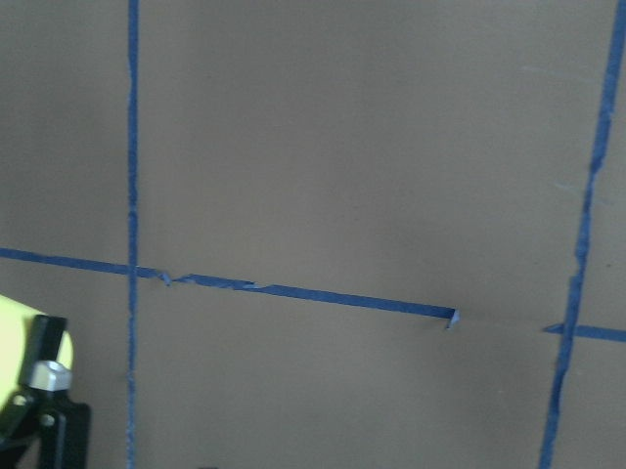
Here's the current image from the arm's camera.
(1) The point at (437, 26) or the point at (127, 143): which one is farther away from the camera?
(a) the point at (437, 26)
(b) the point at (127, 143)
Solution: (b) the point at (127, 143)
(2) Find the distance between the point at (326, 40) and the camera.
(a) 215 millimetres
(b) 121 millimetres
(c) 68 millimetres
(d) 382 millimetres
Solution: (d) 382 millimetres
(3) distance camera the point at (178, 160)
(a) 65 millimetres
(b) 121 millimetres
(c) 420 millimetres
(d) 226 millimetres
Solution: (c) 420 millimetres
